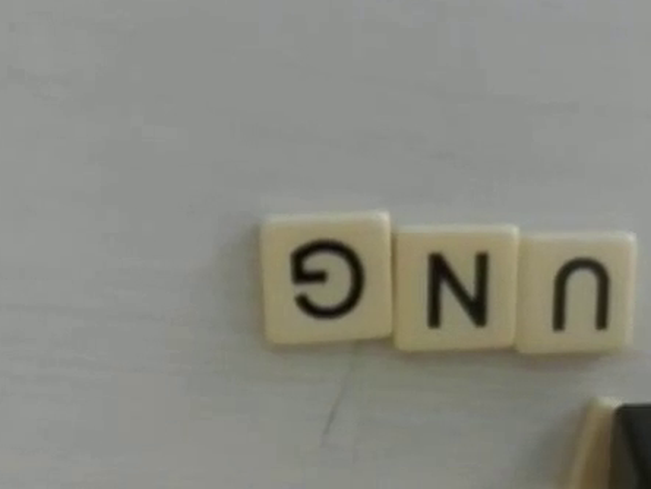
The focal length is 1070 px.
Give the depth of the cream tile @ 591,456 relative to the camera. I need it in m. Answer in JSON.
Answer:
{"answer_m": 0.169}
Tell me how far into the scene point 588,318 sits, measured from the camera. I need it in m. Answer in JSON.
Answer:
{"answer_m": 0.162}
Report the depth value at point 190,141. I need it in m. Answer in JSON.
Answer:
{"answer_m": 0.158}
What's the depth to point 202,230, in m? Answer in JSON.
Answer:
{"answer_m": 0.160}
Is point 202,423 in excess of 0.38m from the lens? Answer in JSON.
Answer:
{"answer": false}
At what distance from the camera does point 433,208 appear, in m? Answer in JSON.
Answer:
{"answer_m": 0.162}
Tell me how far into the scene point 211,476 sits, measured from the camera. I need it in m. Answer in JSON.
Answer:
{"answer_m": 0.166}
